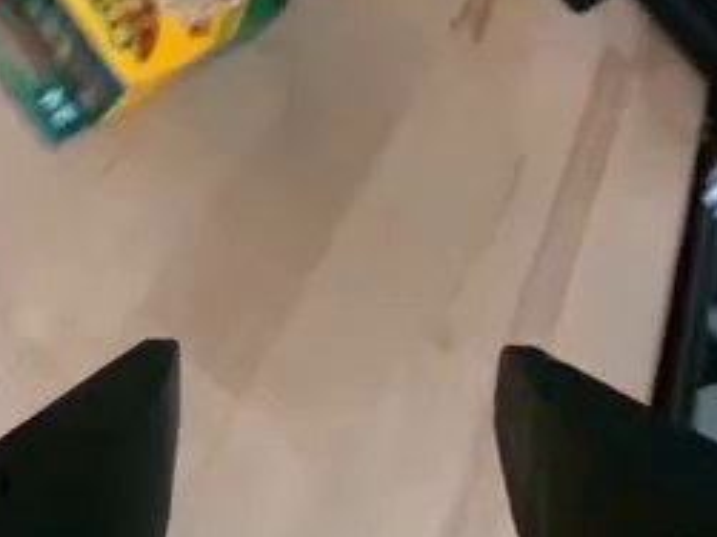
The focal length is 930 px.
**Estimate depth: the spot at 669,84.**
63.2 cm

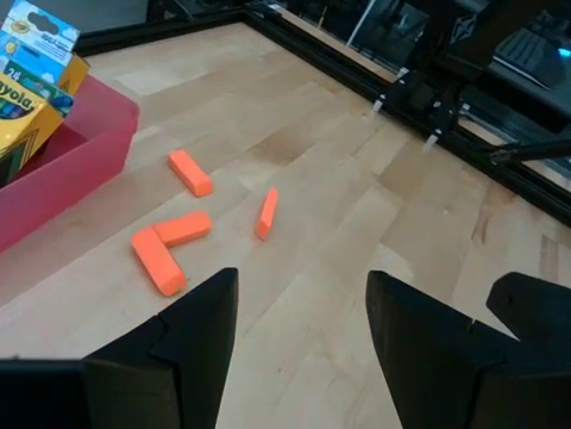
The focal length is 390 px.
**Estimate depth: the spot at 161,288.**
30.0 cm

